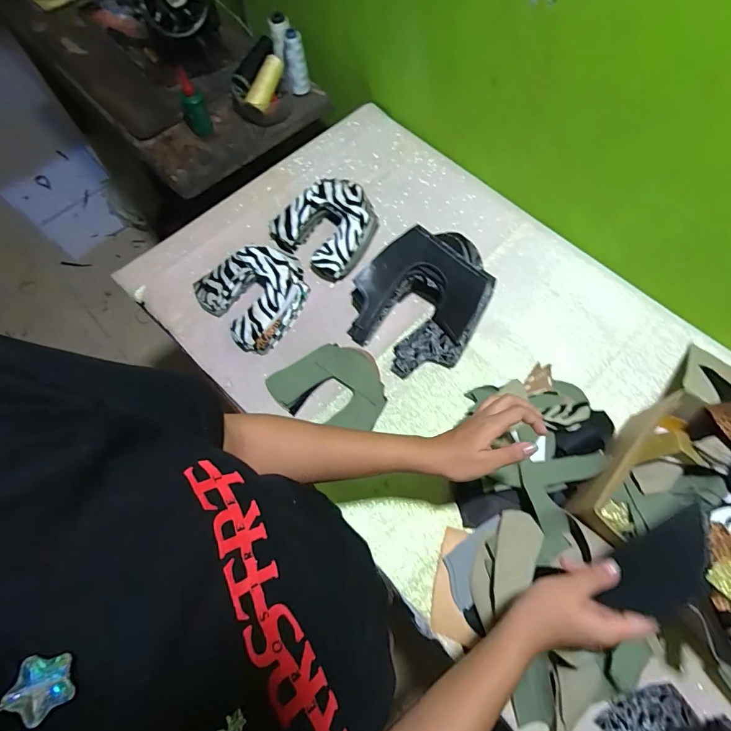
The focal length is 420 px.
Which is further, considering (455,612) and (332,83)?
(332,83)

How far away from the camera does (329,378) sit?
25.26 inches

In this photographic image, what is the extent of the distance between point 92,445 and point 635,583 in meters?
0.43

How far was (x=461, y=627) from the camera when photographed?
20.11 inches

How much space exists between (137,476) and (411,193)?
732 millimetres

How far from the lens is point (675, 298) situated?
2.192 ft

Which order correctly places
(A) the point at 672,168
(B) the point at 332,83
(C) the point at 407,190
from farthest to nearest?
(B) the point at 332,83 > (C) the point at 407,190 > (A) the point at 672,168

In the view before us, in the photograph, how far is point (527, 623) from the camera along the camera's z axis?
37.7 cm

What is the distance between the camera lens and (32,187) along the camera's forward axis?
173.1 cm

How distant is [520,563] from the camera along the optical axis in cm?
49.9

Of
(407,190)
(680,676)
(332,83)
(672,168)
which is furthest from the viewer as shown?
(332,83)

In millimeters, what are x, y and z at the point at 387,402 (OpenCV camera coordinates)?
(33, 56, 638)

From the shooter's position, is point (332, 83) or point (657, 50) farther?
point (332, 83)

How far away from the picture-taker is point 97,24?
93.0cm

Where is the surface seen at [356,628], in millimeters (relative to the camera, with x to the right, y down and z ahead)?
(-6, 174, 279)

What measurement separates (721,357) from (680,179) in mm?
272

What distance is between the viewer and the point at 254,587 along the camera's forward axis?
21.9 cm

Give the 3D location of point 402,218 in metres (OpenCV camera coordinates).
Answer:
(0.069, -0.274, 0.790)

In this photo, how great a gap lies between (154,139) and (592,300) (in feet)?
2.88

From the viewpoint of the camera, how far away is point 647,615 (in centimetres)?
36.2

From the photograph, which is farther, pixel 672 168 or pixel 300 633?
pixel 672 168

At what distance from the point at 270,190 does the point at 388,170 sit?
9.17 inches

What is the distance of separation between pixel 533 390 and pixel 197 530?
52.5 cm
